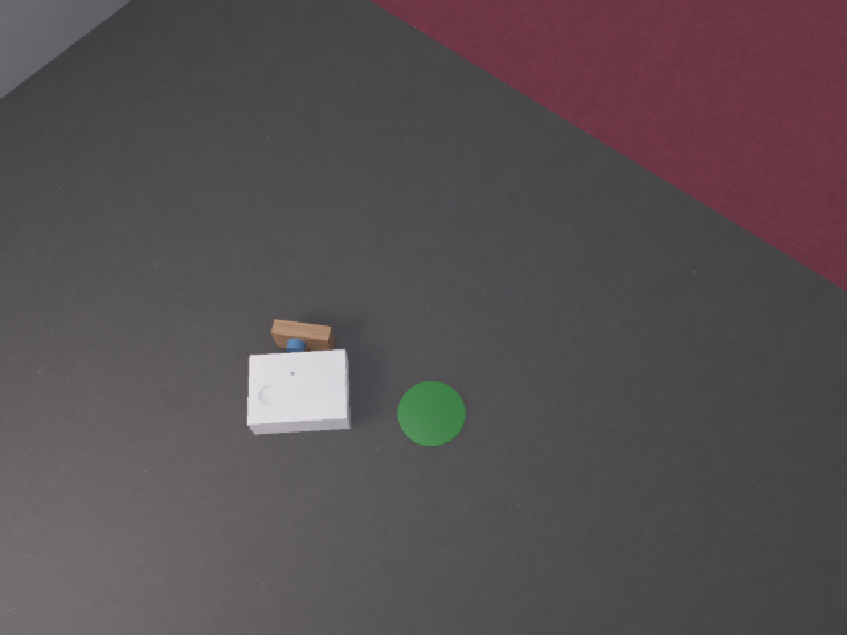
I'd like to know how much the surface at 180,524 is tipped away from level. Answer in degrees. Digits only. 0
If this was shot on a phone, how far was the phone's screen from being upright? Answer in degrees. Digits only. 65
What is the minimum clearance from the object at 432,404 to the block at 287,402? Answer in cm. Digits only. 6.8
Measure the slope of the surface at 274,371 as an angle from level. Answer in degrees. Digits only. 0
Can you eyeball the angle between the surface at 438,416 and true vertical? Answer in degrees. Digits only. 90
